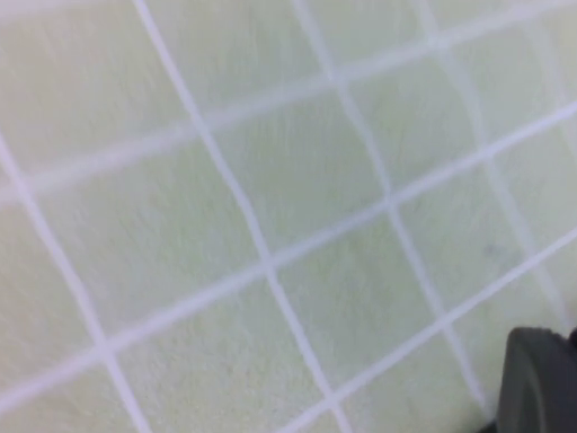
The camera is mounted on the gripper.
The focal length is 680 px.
Estimate depth: the surface at (2,417). Answer in centimeters. Number only.
15.1

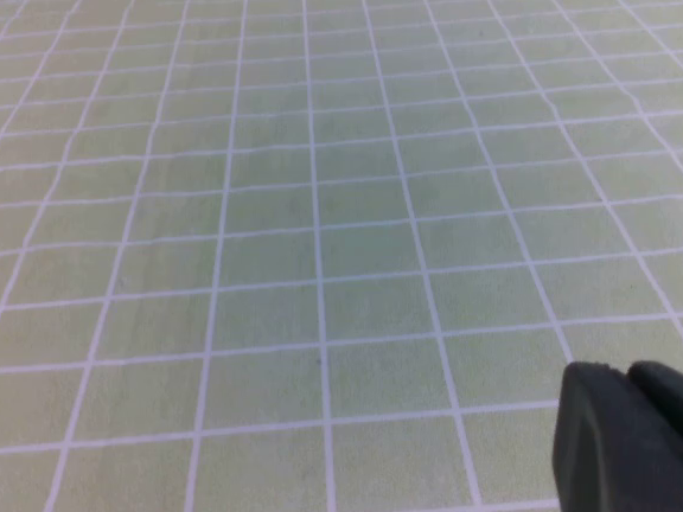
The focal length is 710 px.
Estimate depth: the surface at (48,223). Answer in centimeters. Number only.
38.6

